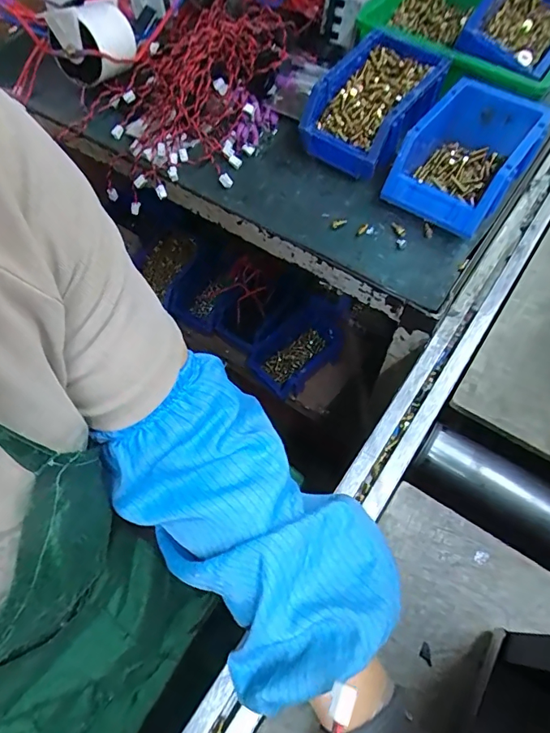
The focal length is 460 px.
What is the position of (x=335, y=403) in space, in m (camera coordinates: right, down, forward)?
(0.113, 0.069, 0.857)

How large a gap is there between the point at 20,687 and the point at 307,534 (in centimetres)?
28.6

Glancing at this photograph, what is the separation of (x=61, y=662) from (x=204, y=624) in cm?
16.7

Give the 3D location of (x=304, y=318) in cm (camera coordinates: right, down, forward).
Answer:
(5.7, -9.3, 88.7)

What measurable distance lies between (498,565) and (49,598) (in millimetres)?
321

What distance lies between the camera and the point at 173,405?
272 mm

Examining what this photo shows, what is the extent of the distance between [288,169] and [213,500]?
0.416 meters

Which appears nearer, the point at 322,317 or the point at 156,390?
the point at 156,390

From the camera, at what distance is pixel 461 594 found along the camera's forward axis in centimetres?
35.4

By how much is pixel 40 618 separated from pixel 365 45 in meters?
0.634

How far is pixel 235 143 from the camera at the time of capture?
1.816ft

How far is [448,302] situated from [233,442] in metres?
0.279

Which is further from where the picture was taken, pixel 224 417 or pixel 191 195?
pixel 191 195

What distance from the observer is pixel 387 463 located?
407 millimetres

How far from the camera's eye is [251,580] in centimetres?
27.2

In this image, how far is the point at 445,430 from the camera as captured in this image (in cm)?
43.6

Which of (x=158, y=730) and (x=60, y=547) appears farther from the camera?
(x=158, y=730)

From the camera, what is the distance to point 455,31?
0.587 m

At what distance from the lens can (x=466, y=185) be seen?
0.512 meters

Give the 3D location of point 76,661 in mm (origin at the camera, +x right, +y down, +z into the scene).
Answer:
(-172, 255, 397)

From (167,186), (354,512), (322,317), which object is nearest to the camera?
(354,512)

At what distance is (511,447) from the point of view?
416 mm

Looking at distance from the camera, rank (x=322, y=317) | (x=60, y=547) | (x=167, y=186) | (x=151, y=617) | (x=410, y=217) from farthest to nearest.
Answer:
(x=322, y=317)
(x=167, y=186)
(x=410, y=217)
(x=151, y=617)
(x=60, y=547)
